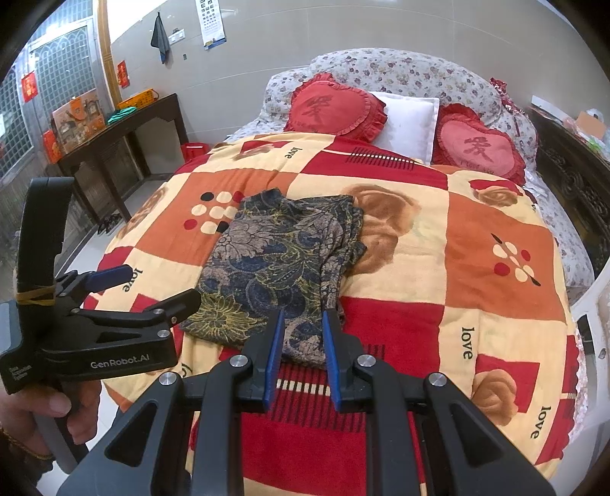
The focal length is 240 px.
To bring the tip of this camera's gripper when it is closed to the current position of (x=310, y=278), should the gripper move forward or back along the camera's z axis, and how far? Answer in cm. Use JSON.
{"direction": "forward", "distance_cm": 18.1}

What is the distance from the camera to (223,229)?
0.428 meters

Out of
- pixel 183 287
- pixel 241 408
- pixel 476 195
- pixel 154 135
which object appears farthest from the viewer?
pixel 154 135

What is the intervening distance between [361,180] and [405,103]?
23.00 inches

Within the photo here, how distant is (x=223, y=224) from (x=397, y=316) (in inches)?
13.72

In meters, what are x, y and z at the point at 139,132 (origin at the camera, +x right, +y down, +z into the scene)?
(-1.687, -1.243, 1.680)

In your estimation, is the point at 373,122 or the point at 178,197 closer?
the point at 178,197

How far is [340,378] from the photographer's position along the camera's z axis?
0.230 ft

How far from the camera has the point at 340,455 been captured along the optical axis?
19.1 cm

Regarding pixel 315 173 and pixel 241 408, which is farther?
pixel 315 173

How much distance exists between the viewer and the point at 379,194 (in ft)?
1.302

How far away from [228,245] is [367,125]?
63.5 cm

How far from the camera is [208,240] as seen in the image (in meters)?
0.425

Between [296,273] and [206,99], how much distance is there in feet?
5.633

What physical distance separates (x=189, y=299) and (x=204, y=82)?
5.858ft

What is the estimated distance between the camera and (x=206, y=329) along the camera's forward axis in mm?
292

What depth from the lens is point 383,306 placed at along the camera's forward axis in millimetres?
310

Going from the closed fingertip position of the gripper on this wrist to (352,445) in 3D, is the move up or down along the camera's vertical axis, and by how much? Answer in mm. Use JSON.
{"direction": "down", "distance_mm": 179}

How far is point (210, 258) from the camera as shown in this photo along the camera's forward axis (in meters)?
0.362

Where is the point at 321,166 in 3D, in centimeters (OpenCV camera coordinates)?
(3.4, -19.8, 49.4)

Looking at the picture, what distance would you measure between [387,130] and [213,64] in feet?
4.320

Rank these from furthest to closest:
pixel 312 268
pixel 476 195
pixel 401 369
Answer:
pixel 476 195
pixel 312 268
pixel 401 369

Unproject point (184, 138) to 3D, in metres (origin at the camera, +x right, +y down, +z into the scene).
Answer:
(-1.037, -0.995, 1.617)

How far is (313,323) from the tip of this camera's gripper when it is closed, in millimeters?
164

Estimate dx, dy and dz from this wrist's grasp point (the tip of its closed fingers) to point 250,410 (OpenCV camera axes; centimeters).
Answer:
(-2.0, 1.6, -6.5)
